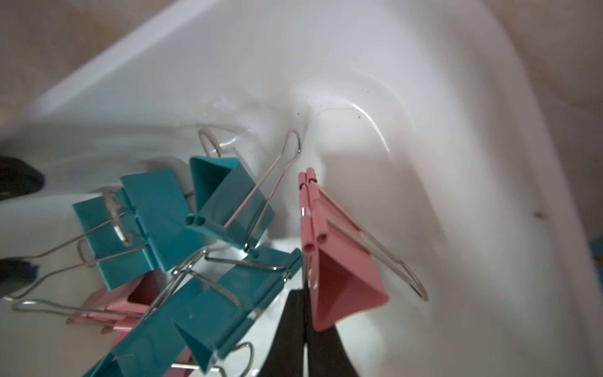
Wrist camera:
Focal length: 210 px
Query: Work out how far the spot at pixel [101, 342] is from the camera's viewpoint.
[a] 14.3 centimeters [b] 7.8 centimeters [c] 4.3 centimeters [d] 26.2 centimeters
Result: a
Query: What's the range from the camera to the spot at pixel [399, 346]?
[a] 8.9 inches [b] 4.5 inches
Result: b
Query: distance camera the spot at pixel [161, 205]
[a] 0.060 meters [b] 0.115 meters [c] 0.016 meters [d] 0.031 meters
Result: b
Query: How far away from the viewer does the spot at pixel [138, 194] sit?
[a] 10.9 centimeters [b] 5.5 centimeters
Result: a
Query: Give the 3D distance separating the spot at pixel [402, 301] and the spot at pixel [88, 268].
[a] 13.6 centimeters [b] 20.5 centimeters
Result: b
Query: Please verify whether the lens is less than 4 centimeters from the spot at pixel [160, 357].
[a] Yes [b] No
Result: b
